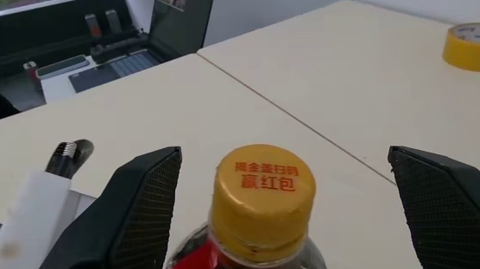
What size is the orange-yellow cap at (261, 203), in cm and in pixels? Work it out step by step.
Actual size ≈ 3.4 cm
Edge pixels: (250, 260), (273, 146)
Apparent size = √((273 − 250)² + (260 − 146)²) = 116 px
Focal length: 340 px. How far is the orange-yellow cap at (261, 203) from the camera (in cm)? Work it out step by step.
Depth = focal length × actual size / apparent size = 340 × 3.4 / 116 = 10.0 cm
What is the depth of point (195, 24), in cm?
86.1
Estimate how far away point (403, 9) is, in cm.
67.0
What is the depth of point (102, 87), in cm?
56.6
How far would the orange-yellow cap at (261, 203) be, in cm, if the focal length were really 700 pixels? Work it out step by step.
Depth = focal length × actual size / apparent size = 700 × 3.4 / 116 = 20.5 cm
